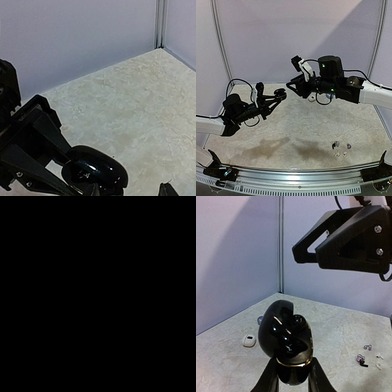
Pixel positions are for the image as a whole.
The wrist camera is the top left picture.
Operator: how much further does the gripper need to advance to be level with the case at pixel 95,171
In centimeters, please.
Robot: Approximately 3.9 centimetres.
Operator: For alignment with the case at pixel 95,171, would you move the gripper left or right?
Robot: Going by the photo, left.
